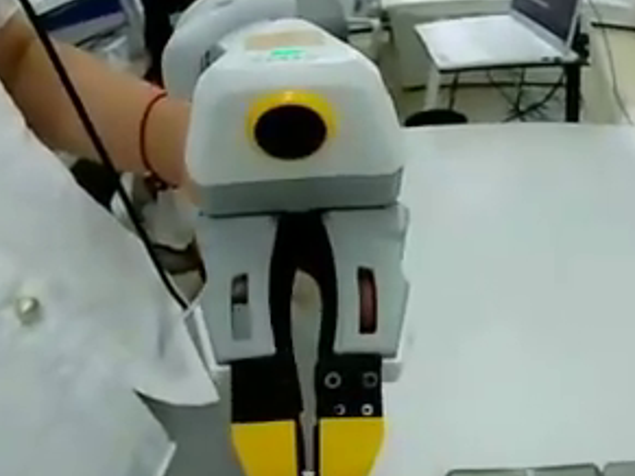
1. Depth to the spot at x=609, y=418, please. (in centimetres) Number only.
31.9
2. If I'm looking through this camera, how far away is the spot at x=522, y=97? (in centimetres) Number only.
251.0
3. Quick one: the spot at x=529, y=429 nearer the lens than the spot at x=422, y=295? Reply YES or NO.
YES.
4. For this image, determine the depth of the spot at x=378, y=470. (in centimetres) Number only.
33.8
